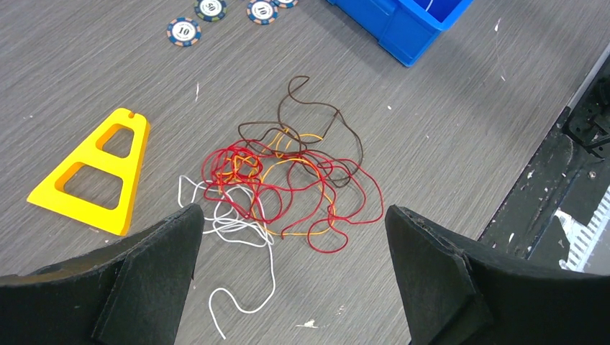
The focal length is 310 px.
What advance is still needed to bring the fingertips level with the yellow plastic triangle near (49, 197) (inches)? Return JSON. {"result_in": 3.8}
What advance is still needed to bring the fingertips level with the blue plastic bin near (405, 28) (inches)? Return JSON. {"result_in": 11.5}
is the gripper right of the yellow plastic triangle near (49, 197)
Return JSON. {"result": true}
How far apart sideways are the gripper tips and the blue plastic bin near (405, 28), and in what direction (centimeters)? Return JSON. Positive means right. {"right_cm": 12.6}
